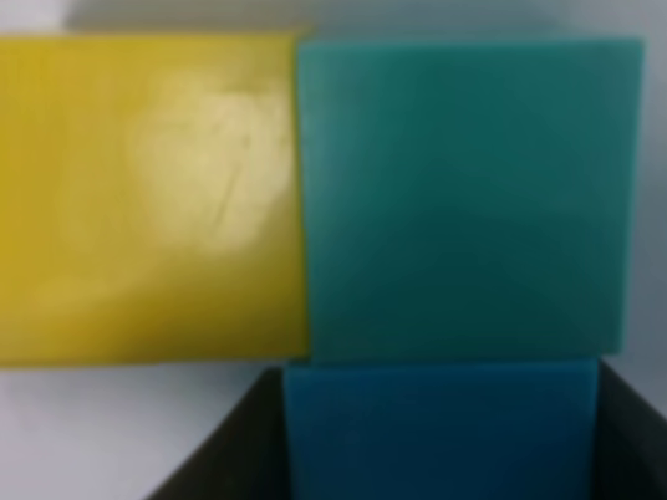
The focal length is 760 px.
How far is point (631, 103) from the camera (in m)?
0.089
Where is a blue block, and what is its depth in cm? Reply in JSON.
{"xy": [442, 434], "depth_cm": 10.1}
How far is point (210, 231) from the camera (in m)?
0.090
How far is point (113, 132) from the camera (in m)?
0.086
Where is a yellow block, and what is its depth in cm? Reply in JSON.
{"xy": [151, 197], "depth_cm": 8.8}
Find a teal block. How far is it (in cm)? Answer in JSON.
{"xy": [467, 197], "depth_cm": 9.1}
